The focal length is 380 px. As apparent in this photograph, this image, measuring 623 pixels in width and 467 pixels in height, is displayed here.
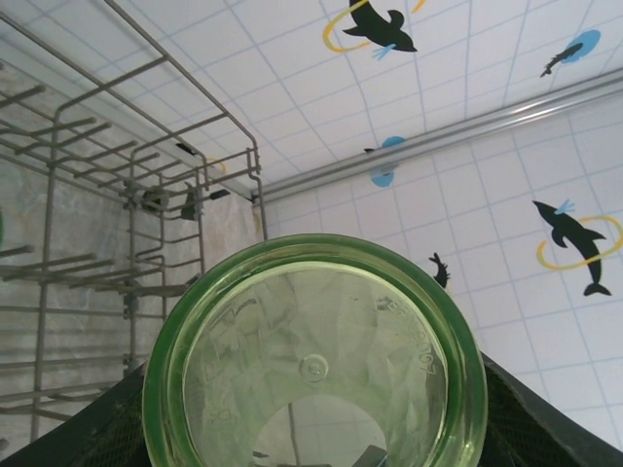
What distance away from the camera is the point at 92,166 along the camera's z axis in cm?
41.4

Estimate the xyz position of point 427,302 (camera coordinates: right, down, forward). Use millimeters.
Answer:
(25, 14, 81)

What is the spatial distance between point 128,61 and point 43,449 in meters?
0.483

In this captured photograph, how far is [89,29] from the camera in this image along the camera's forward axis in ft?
1.278

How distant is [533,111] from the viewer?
2.233 ft

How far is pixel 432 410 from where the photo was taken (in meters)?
0.079

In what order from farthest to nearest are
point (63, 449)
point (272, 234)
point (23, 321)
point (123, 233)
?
point (272, 234)
point (123, 233)
point (23, 321)
point (63, 449)

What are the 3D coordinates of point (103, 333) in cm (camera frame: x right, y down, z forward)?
(-20.5, 9.7, 37.6)

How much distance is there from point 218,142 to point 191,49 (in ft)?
0.689

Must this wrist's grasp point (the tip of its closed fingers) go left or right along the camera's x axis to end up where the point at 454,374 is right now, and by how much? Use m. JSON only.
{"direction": "right", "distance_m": 0.028}

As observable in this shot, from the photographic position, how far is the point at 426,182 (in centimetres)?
75.1

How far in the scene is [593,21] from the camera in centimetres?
52.6

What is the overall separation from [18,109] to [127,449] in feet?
1.302

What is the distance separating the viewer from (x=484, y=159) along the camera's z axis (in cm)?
72.1

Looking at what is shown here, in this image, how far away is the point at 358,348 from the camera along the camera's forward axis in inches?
3.51

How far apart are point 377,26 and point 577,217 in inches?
18.97

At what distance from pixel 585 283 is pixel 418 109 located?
0.407 metres

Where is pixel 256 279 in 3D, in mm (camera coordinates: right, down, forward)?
(-12, 10, 86)

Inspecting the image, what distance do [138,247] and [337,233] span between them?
0.431 meters

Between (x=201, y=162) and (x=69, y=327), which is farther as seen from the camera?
(x=201, y=162)

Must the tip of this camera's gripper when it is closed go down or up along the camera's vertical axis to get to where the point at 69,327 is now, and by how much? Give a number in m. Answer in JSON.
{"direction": "down", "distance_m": 0.051}

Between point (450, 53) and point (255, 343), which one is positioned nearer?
point (255, 343)

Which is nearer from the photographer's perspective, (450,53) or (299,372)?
(299,372)

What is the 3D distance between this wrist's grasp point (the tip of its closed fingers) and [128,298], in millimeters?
331

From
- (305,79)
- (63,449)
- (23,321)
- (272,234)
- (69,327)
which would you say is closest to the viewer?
(63,449)

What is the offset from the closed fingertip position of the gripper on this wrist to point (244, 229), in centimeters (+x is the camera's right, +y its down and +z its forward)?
(-12.6, -4.5, 63.4)

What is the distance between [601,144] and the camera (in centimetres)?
66.0
